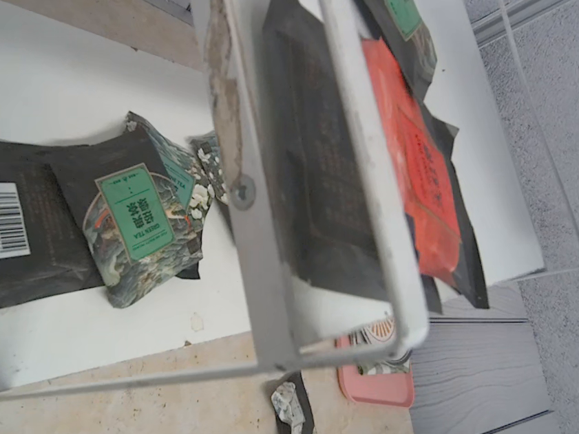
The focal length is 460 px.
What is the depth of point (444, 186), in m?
0.17
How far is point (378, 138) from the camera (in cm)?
9.2
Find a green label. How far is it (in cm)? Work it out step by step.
Position in the image: (131, 194)
Edge pixels: (120, 171), (156, 251)
Size in pixels = √((156 − 120)² + (251 − 171)²) = 88 px
Physical size ≈ 4.9 cm
Distance from the camera = focal length × physical size ÷ size in pixels = 460 × 4.9 ÷ 88 = 25.6 cm
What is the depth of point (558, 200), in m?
0.73
